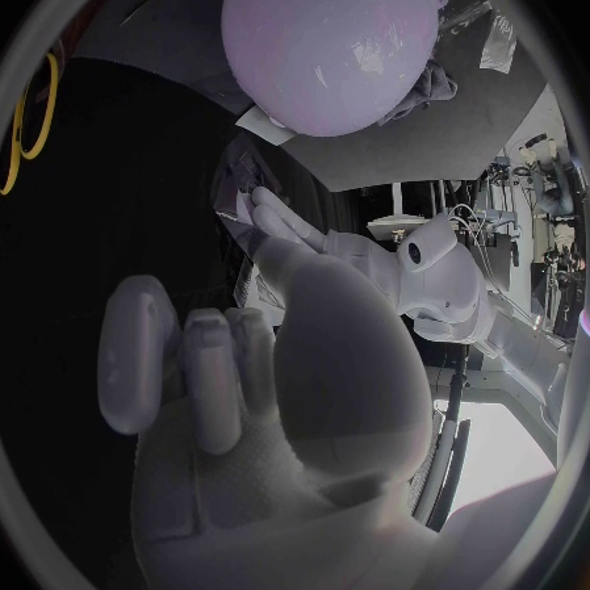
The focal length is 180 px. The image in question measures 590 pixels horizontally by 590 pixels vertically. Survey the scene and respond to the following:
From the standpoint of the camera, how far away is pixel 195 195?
1.656 ft

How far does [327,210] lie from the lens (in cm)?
157.0

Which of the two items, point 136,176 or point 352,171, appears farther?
point 352,171

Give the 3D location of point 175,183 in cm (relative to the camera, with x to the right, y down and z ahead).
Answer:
(-37.7, -28.6, 44.0)

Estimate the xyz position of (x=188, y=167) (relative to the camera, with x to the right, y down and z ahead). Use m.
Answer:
(-0.354, -0.345, 0.469)

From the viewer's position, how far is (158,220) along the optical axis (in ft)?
1.34

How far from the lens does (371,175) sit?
558 millimetres

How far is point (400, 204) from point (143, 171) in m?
2.13

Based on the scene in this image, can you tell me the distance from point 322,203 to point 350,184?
0.87m

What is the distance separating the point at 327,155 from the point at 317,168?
0.07 meters

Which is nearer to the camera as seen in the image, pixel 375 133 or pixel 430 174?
pixel 375 133

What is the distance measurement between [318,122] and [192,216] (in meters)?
0.54

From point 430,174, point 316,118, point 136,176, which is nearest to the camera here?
point 316,118

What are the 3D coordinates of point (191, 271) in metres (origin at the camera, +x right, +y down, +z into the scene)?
(-0.340, -0.062, 0.519)

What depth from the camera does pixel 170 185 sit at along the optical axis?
16.76 inches

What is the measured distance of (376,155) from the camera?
0.44 metres

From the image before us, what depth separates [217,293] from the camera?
61.5cm

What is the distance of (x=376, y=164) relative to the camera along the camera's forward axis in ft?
1.60

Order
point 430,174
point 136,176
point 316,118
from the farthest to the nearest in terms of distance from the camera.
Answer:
point 430,174 → point 136,176 → point 316,118

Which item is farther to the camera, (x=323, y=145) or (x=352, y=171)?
(x=352, y=171)

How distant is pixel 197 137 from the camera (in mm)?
479

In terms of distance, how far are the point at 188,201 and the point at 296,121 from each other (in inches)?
20.49

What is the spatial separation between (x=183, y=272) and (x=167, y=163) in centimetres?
29.2
